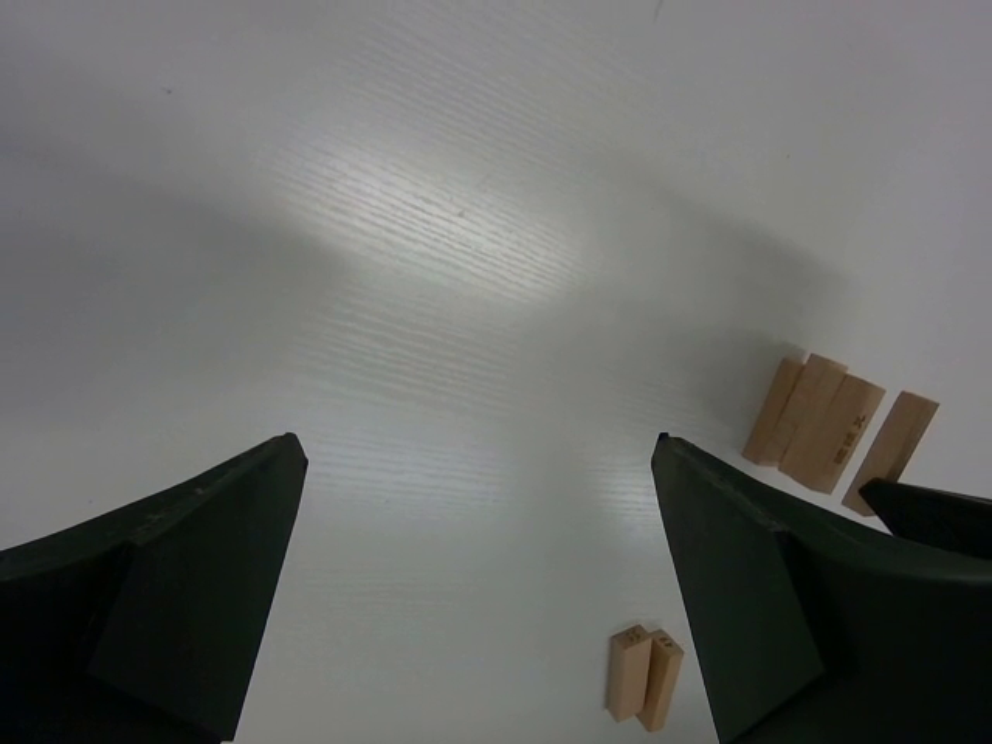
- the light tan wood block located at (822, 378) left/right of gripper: Right.
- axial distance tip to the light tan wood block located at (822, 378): 16 centimetres.
